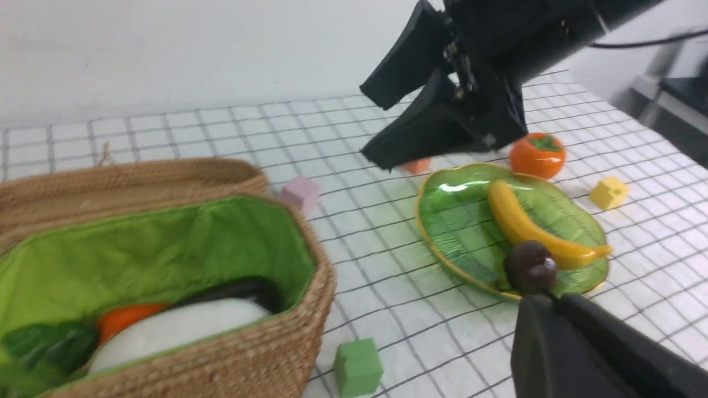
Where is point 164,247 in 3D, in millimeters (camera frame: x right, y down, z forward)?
(-172, 37, 445)

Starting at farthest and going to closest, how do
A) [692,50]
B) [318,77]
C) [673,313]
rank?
1. [692,50]
2. [318,77]
3. [673,313]

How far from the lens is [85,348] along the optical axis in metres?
0.406

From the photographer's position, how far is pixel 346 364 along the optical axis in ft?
1.428

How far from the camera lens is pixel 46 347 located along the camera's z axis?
0.388 meters

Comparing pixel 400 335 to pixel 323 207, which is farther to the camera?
pixel 323 207

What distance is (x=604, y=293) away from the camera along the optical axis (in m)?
0.624

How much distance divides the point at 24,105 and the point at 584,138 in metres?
0.908

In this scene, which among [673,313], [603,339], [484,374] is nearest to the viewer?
[603,339]

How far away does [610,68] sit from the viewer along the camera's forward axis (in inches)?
47.78

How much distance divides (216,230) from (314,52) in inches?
17.39

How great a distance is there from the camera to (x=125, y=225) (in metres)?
0.417

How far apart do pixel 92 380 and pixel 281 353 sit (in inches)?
4.59

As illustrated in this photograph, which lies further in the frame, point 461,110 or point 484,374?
point 484,374

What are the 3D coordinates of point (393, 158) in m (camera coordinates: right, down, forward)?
(0.021, -0.028, 0.297)

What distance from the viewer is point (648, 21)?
114.6 centimetres

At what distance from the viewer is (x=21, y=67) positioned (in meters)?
0.629

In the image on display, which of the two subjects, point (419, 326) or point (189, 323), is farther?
point (419, 326)

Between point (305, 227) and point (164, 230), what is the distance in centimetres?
12.4

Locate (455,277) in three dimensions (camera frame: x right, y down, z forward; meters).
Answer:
(0.111, 0.082, 0.572)

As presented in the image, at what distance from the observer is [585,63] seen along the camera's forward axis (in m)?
1.162

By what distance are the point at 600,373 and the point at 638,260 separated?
2.279 feet

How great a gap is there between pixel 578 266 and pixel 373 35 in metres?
0.487
